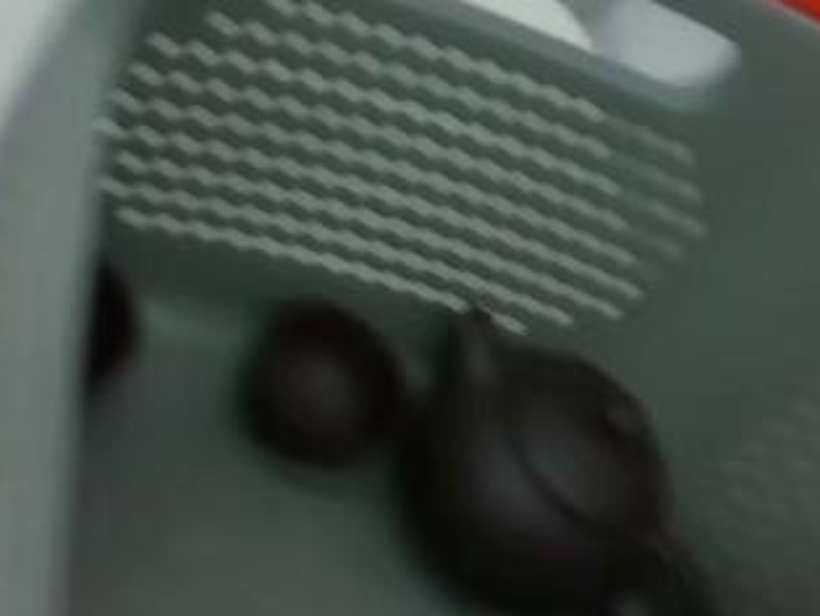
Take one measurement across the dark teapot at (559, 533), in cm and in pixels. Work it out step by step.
True size ≈ 6.5 cm
Opposite edges: (525, 614), (622, 388)
Apparent size = sqrt((622 - 525)^2 + (614 - 388)^2) = 246 px
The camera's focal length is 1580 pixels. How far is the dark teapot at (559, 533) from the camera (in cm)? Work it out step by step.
Depth = focal length * true size / apparent size = 1580 * 6.5 / 246 = 41.7 cm
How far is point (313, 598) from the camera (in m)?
0.405
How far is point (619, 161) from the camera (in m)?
0.425
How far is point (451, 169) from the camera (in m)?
0.421
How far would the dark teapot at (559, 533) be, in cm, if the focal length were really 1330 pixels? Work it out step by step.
Depth = focal length * true size / apparent size = 1330 * 6.5 / 246 = 35.1 cm
